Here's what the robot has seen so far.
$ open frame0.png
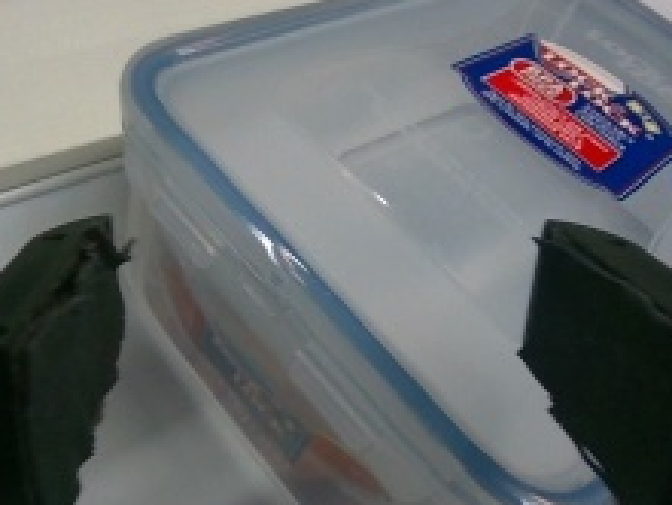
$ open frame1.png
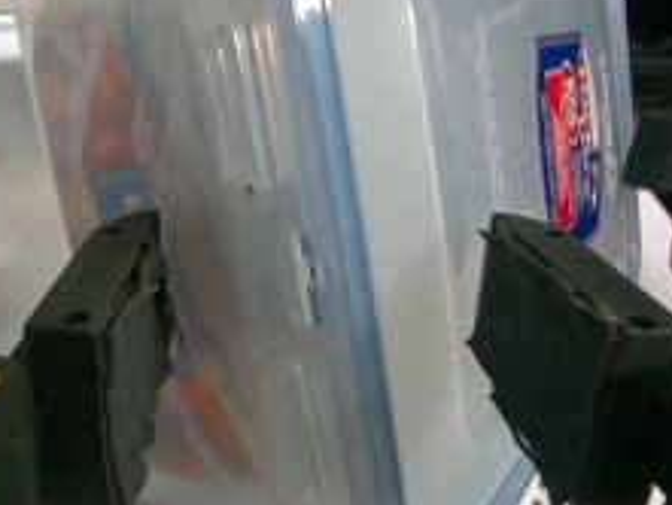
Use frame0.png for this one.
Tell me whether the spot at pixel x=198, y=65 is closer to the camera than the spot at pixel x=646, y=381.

No

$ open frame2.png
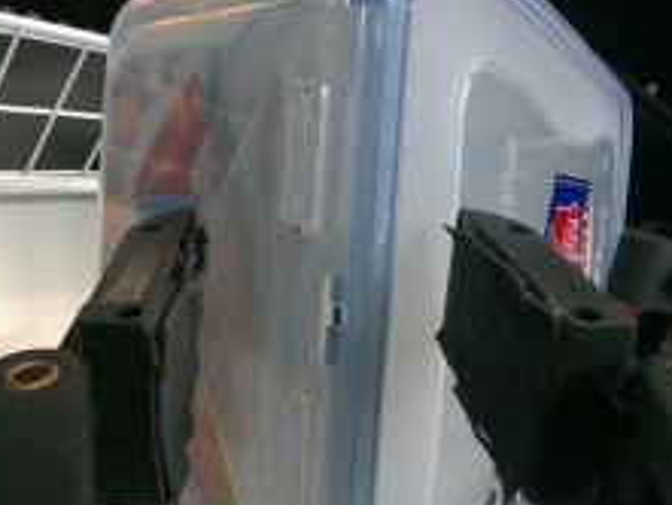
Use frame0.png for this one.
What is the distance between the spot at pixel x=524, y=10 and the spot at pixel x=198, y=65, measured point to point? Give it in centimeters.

11.3 cm

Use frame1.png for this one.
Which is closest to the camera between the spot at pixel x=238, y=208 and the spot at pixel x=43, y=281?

The spot at pixel x=238, y=208

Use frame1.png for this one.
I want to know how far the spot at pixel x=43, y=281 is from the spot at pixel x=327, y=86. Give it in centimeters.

10.1 cm

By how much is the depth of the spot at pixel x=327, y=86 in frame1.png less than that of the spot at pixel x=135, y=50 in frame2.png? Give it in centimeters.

5.2 cm

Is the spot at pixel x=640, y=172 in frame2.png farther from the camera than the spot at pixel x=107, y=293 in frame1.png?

Yes

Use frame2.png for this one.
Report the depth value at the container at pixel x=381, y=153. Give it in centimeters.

9.2 cm

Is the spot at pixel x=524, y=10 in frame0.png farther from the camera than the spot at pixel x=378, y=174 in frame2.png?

Yes

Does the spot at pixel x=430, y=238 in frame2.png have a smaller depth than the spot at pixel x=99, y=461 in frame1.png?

No

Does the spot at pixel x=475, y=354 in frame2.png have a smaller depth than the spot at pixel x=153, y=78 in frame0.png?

Yes

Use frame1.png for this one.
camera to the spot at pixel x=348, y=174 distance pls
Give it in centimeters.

8.2 cm

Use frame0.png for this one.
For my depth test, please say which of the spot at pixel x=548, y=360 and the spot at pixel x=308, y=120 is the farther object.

The spot at pixel x=308, y=120

